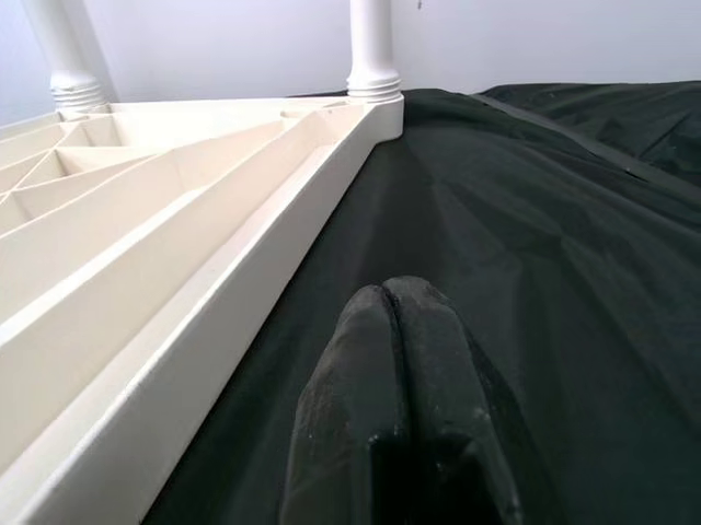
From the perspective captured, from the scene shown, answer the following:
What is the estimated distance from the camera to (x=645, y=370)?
157mm

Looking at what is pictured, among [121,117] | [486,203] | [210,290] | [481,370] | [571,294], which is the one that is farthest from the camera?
[121,117]

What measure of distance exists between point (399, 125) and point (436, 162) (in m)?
0.068

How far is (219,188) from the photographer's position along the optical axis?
0.224 m

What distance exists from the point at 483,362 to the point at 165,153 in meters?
0.271

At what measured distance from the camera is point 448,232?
24.6 cm

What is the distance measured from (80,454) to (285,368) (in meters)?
0.078

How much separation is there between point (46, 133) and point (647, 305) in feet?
1.508

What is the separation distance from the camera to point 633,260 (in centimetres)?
20.9

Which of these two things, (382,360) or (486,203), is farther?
(486,203)

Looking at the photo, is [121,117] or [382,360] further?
[121,117]

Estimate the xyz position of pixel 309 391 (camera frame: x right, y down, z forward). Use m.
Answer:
(-0.006, 0.021, 0.068)

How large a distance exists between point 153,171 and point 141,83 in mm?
364

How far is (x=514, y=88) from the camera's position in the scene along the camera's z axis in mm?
515

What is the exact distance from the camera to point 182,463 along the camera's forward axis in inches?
5.29

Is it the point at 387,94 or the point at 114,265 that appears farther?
the point at 387,94

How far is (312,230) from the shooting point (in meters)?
0.225

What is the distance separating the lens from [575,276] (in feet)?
0.675

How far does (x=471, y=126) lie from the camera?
0.398m

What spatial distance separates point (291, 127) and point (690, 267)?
0.771ft

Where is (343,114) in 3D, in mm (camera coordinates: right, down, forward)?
(-5, -116, 358)

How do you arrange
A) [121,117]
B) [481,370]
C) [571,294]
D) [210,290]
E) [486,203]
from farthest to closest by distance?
[121,117] > [486,203] > [571,294] > [210,290] > [481,370]

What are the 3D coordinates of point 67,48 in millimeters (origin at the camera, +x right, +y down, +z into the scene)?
(-266, -197, 416)
